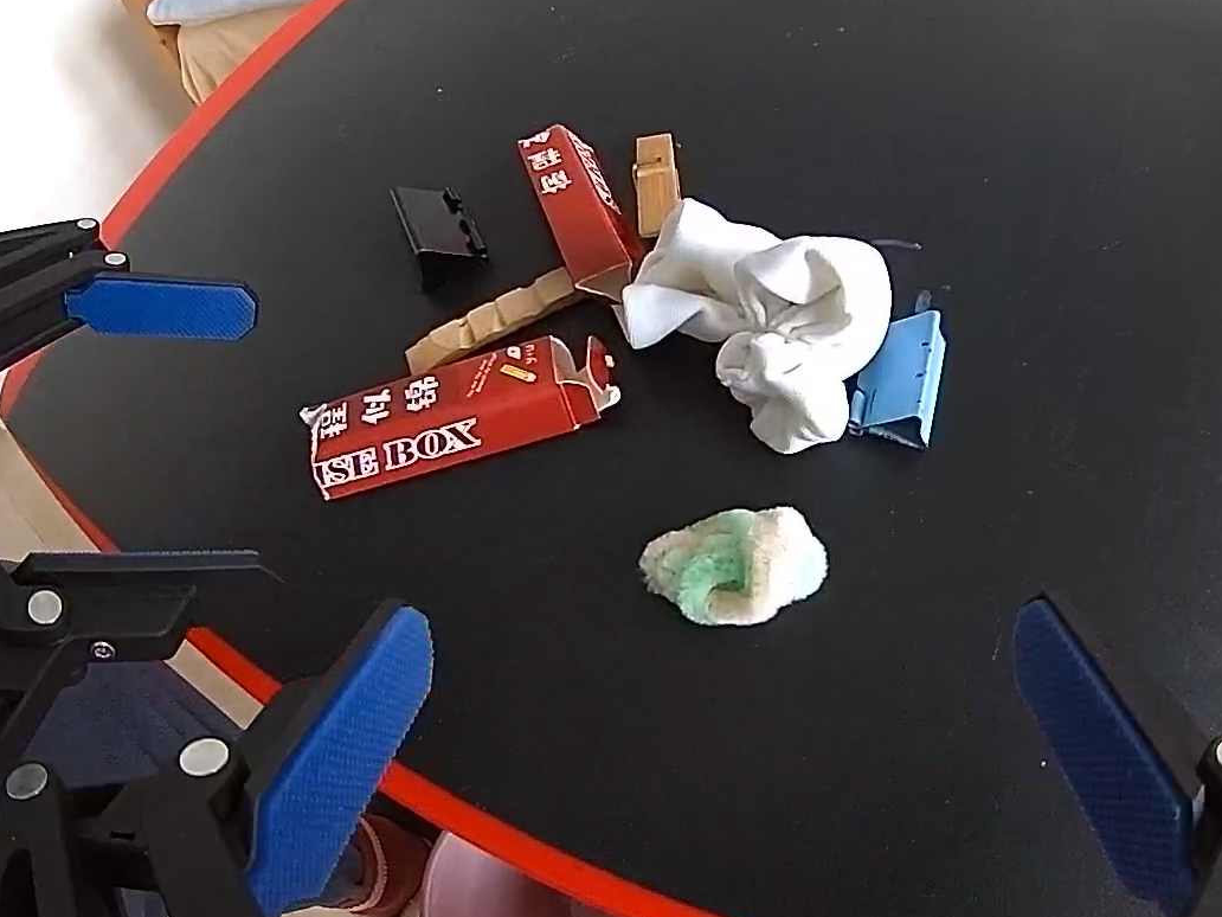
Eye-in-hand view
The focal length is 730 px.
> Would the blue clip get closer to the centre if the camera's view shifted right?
yes
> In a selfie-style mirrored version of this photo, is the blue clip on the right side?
no
